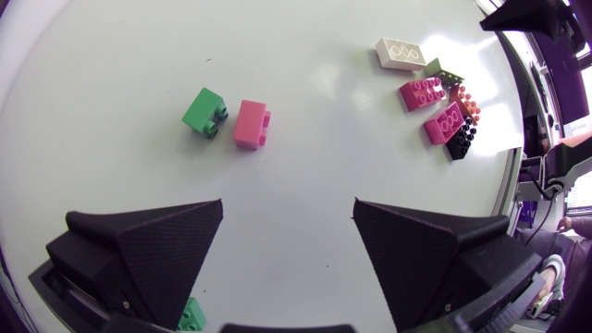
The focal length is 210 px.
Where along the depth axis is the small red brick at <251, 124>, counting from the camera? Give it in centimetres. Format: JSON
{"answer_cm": 15}

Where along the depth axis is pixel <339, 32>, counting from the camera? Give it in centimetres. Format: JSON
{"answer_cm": 21}

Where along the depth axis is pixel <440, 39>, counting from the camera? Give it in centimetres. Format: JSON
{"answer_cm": 25}

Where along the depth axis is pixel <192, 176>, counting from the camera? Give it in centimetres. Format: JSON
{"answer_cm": 17}

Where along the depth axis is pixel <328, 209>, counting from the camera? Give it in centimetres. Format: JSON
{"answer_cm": 18}

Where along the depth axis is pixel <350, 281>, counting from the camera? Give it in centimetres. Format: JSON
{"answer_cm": 17}

